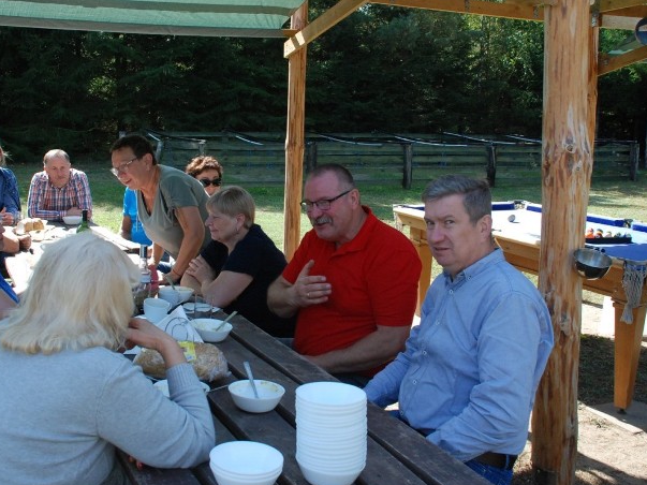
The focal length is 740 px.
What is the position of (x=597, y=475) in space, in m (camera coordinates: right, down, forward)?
(1.39, 1.18, 3.84)

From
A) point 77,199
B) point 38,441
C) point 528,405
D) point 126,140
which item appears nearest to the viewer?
point 38,441

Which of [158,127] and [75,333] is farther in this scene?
[158,127]

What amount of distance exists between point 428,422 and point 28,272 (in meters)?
2.73

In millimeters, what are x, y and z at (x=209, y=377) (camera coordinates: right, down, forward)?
(-380, 448, 2459)

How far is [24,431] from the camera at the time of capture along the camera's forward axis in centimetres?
171

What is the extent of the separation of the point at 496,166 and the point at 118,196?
8881mm

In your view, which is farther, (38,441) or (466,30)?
(466,30)

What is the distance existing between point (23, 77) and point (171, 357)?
750 inches

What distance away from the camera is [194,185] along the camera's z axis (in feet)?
15.4

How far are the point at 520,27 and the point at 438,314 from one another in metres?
24.8

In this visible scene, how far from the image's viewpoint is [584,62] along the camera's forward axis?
3.33m

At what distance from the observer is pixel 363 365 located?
3.16 metres

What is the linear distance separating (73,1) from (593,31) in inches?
165

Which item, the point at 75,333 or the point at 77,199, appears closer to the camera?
the point at 75,333

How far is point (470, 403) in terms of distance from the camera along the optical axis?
2.29m

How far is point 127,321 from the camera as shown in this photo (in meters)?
1.90

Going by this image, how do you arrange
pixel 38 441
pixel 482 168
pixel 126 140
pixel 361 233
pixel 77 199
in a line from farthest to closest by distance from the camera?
pixel 482 168, pixel 77 199, pixel 126 140, pixel 361 233, pixel 38 441

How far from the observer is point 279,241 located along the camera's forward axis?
9692 mm

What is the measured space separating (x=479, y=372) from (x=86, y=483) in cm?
119

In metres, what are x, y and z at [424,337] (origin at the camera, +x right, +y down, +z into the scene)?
(0.35, 0.33, 2.57)

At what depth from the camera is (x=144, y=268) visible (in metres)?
4.16

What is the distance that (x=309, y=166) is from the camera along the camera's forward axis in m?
16.4
